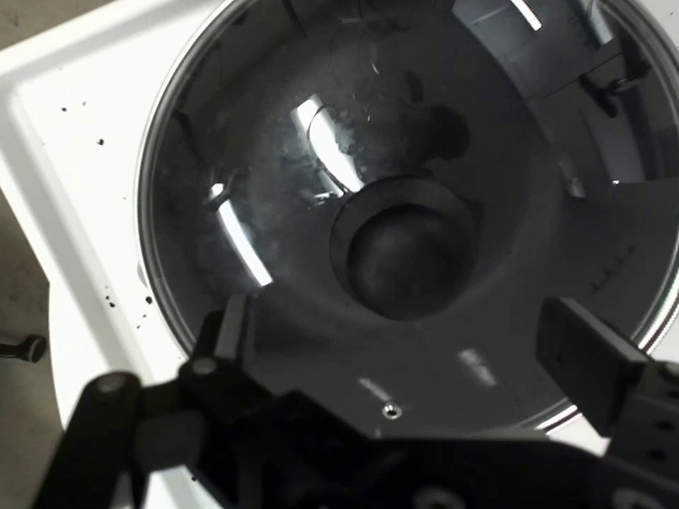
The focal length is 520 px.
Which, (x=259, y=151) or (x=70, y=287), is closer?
(x=259, y=151)

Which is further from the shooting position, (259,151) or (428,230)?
(259,151)

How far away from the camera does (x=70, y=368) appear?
424 mm

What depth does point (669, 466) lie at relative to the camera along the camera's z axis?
8.6 cm

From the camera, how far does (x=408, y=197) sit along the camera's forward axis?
19.0 centimetres

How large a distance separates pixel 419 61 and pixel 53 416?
1.518 m

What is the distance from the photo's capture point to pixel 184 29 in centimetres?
32.6

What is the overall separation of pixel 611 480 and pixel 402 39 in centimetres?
28.3

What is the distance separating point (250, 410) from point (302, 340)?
248mm

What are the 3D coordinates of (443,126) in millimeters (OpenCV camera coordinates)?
(64, -79, 327)

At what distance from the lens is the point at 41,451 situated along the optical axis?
1.463 meters

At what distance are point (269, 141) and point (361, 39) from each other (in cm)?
8.2

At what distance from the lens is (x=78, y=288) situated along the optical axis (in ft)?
1.260

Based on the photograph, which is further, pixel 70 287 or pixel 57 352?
pixel 57 352

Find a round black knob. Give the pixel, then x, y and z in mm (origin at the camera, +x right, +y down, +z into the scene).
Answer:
(411, 262), at (24, 3, 180)

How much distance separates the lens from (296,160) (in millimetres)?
335

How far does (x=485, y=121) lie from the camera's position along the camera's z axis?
324mm

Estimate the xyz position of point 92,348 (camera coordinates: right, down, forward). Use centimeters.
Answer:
(-19.6, 7.4, 39.7)
